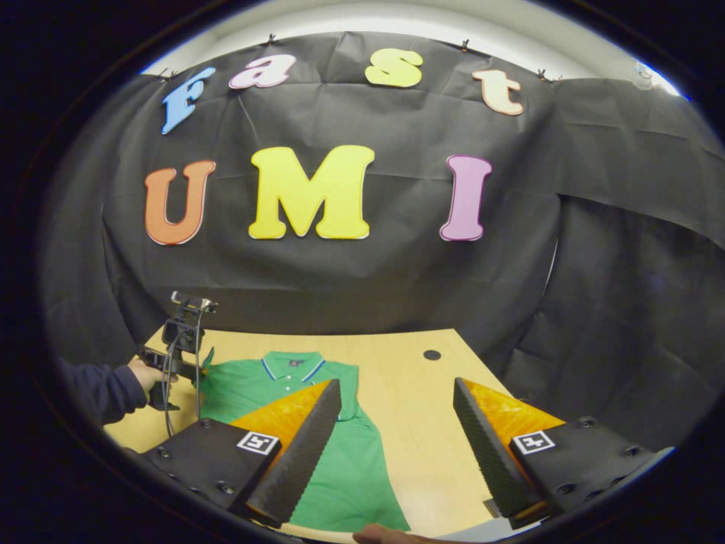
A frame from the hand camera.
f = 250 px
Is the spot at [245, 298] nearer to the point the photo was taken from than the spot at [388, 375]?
No
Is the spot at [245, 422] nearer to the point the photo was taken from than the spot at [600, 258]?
Yes
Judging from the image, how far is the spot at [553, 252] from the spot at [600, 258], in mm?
Roughly 202 mm
